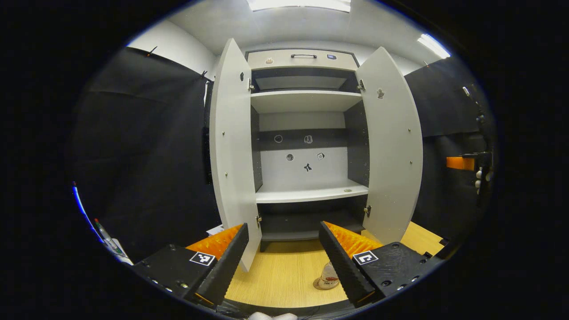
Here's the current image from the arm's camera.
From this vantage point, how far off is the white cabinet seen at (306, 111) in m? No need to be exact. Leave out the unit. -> 0.70
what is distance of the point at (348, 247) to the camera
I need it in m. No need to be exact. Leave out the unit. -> 0.09
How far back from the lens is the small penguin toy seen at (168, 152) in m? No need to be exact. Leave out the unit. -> not in the image
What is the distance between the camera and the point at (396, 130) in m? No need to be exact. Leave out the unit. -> 0.31
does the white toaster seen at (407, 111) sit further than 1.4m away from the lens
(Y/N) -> not in view
